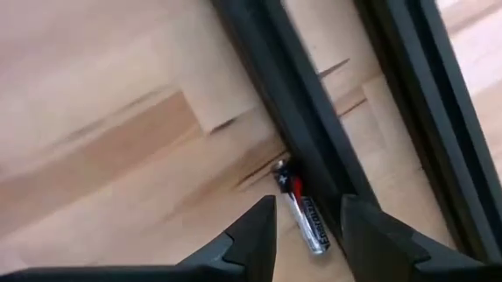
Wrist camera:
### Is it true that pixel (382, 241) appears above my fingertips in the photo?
no

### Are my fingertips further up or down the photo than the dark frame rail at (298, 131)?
down

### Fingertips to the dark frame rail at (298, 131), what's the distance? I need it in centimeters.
2.9 centimeters

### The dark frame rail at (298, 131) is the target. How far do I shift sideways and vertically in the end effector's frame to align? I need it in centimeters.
left: 0.5 centimeters, then up: 2.6 centimeters

